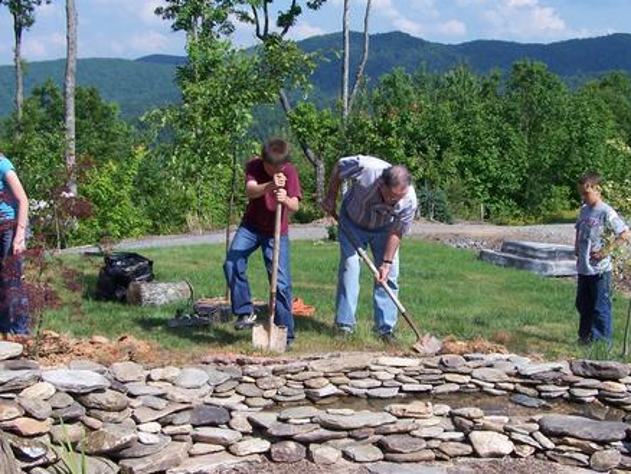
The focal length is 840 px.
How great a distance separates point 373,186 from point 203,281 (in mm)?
3850

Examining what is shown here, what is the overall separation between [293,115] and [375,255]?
14.1 m

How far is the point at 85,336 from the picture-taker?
668 cm

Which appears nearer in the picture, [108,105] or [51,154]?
[51,154]

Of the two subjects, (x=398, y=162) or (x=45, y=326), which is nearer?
(x=45, y=326)

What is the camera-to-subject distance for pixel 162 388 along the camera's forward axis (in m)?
5.32

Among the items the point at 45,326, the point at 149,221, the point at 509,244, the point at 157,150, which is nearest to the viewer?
the point at 45,326

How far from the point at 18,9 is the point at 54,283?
25547 mm

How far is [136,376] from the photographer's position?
17.7 feet

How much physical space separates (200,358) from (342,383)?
105cm

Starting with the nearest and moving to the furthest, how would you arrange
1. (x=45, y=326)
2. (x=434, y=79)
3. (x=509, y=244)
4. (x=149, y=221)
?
(x=45, y=326)
(x=509, y=244)
(x=149, y=221)
(x=434, y=79)

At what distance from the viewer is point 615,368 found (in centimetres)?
569

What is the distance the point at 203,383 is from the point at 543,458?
219cm

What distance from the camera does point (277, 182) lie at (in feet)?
20.1

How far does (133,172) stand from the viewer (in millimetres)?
18601

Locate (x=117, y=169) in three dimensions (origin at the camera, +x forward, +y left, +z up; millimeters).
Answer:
(18440, 4322, 1479)

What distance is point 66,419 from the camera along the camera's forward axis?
4889 millimetres

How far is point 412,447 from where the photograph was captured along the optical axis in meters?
5.07

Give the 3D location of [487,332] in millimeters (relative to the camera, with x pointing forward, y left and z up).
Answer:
(7165, -1483, -819)

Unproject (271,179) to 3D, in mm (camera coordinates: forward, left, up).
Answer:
(6276, 328, 431)

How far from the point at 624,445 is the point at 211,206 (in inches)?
716

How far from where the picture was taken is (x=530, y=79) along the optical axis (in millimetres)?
43473

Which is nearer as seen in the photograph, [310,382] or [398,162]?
[310,382]
